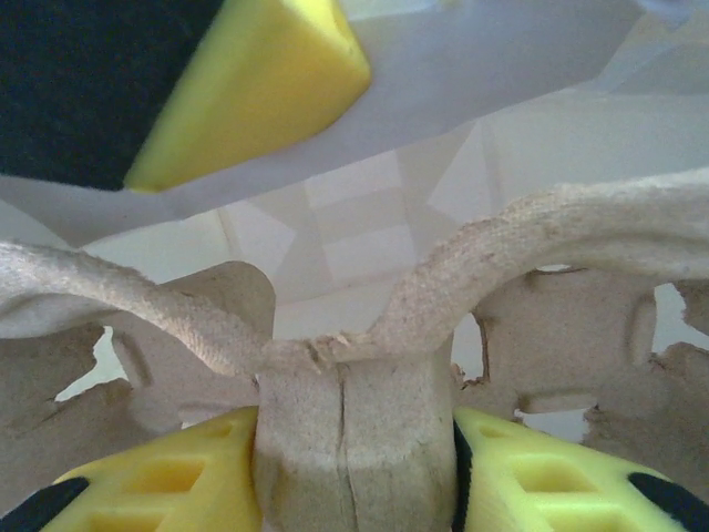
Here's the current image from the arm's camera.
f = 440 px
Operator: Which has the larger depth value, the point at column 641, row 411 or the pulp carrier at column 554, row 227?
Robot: The point at column 641, row 411
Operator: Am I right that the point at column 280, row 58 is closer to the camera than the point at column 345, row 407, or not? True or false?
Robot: True
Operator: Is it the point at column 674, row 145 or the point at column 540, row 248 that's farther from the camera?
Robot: The point at column 674, row 145
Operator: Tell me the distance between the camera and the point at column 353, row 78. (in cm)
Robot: Around 6.6 centimeters
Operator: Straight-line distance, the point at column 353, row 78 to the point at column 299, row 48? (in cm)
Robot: Around 1.9 centimeters
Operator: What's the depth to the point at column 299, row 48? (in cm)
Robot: Around 4.8 centimeters
